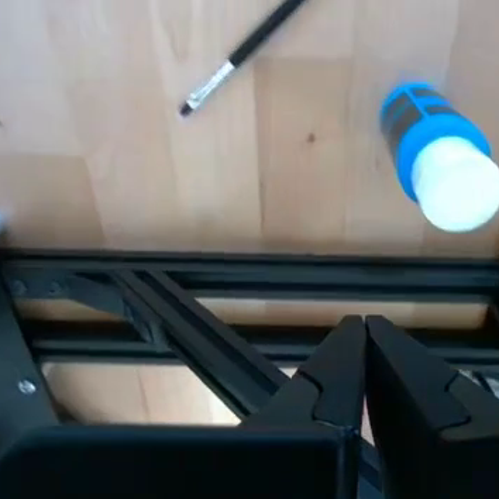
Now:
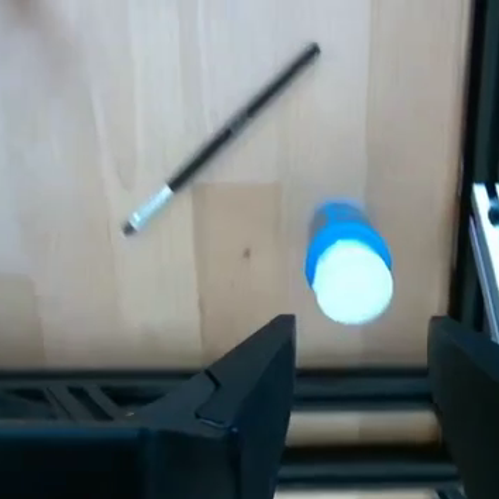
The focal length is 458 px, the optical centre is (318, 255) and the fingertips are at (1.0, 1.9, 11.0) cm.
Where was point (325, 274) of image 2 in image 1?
[430, 178]
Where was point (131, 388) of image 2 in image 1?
[196, 273]
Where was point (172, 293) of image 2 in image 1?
[232, 178]
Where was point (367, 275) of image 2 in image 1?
[478, 181]
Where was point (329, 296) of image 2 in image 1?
[434, 203]
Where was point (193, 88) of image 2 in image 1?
out of view
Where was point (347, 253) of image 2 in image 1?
[453, 153]
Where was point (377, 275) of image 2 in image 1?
[489, 182]
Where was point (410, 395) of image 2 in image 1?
[470, 288]
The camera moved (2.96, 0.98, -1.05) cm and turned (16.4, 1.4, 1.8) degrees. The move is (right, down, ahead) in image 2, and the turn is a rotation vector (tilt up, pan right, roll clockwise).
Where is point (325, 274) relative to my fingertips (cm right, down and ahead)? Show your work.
Same point in image 1: (430, 178)
Lens distortion: small
With the camera's turn undone = (430, 178) rotated by (-16.4, -1.4, -1.8) degrees = (417, 307)
Parallax in x = 417 − 325 = 92 px
Pixels from centre = 417 − 318 = 99 px
Depth = (focal length × move right − pixels from centre × move ahead) ÷ parallax = (458 × 2.96 − 99 × (-1.05)) ÷ 92 = (1355.68 − (-103.95)) ÷ 92 = 1459.63 ÷ 92 = 15.9 cm
Right of the camera = (x − centre x) × depth ÷ focal length = (325 − 318) × 15.9 ÷ 458 = 0.2 cm
Down from the camera = (y − centre y) × depth ÷ focal length = (274 − 255) × 15.9 ÷ 458 = 0.7 cm
From the fingertips = (right, down, depth) − fingertips = (0.2, 0.7, 15.9) − (1.0, 1.9, 11.0) = (-0.8, -1.2, 4.9) cm
Would closing now pinch that exact spot? no
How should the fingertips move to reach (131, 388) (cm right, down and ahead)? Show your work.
Same point in image 1: (196, 273)
Lens distortion: small
With the camera's turn undone = (196, 273) rotated by (-16.4, -1.4, -1.8) degrees = (179, 415)
Parallax in x = 179 − 131 = 48 px
Pixels from centre = 179 − 318 = -139 px
Depth = (focal length × move right − pixels from centre × move ahead) ÷ parallax = (458 × 2.96 − (-139) × (-1.05)) ÷ 48 = (1355.68 − 145.95) ÷ 48 = 1209.73 ÷ 48 = 25.2 cm
Right of the camera = (x − centre x) × depth ÷ focal length = (131 − 318) × 25.2 ÷ 458 = -10.3 cm
Down from the camera = (y − centre y) × depth ÷ focal length = (388 − 255) × 25.2 ÷ 458 = 7.3 cm
From the fingertips = (right, down, depth) − fingertips = (-10.3, 7.3, 25.2) − (1.0, 1.9, 11.0) = (-11.3, 5.4, 14.2) cm
Would closing now pinch that exact spot? no
